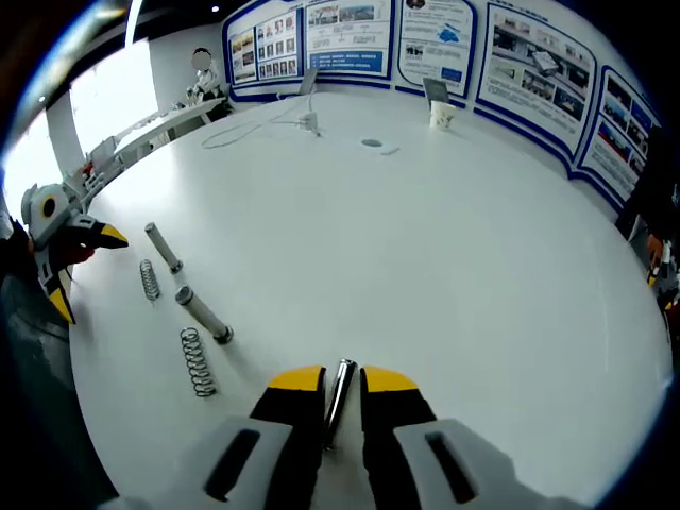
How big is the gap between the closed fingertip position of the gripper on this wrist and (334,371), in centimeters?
1.6

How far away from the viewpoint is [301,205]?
0.801 ft

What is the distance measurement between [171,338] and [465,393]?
0.23 metres

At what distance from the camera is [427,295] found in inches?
6.72

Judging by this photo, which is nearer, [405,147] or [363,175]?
[363,175]

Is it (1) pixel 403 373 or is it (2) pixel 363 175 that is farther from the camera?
(2) pixel 363 175

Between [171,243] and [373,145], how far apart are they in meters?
0.37

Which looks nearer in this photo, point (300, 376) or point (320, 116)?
point (300, 376)

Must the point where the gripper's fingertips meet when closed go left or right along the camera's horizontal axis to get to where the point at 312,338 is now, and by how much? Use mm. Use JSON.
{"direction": "left", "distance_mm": 25}

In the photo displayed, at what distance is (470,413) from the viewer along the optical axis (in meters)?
0.11

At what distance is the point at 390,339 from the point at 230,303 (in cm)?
12.7

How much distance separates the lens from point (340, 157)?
0.33m

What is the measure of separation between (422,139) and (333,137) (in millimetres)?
198

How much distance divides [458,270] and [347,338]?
0.392 feet

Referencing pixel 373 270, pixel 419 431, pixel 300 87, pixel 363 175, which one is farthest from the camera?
pixel 300 87

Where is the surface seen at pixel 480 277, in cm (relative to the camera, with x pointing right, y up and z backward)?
(12.9, -1.5, -18.3)

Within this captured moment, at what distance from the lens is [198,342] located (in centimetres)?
13.7

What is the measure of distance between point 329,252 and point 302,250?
2.5 centimetres

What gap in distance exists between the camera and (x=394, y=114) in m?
0.58

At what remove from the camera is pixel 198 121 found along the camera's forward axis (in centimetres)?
186.5

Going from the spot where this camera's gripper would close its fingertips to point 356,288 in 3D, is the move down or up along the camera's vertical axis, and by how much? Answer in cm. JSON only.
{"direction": "up", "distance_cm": 4.1}

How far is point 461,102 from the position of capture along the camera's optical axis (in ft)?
4.38

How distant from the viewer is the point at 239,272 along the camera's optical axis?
0.18 metres

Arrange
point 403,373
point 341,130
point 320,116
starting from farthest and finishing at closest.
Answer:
point 320,116 → point 341,130 → point 403,373

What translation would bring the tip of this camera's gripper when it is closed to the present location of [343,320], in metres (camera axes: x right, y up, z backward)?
(-0.004, 0.020, -0.032)

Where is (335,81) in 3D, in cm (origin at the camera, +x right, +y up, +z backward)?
(-9.7, 206.6, -193.9)

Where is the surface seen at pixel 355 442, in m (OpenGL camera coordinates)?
(0.007, -0.108, -0.102)
